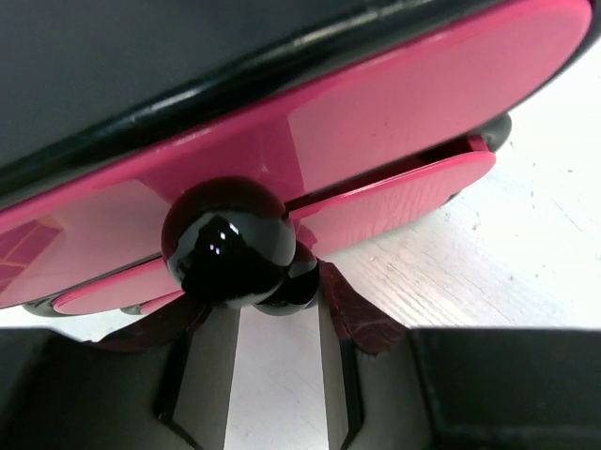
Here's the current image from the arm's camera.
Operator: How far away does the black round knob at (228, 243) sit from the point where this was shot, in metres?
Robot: ~0.082 m
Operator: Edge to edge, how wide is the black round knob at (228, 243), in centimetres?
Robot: ~3.2 cm
